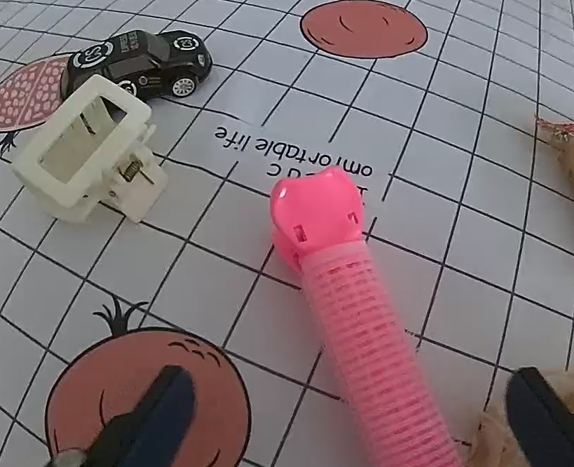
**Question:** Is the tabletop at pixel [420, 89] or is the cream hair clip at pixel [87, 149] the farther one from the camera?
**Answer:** the tabletop

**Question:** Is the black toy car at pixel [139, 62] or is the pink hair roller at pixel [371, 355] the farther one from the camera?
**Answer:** the black toy car

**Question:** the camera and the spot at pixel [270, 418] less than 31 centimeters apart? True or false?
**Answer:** true

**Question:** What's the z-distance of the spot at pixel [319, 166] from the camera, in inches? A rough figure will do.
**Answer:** 7 inches

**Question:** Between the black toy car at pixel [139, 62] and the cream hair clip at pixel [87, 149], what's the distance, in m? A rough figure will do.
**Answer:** 0.05 meters

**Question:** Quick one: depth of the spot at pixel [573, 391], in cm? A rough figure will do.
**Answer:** 10 centimeters

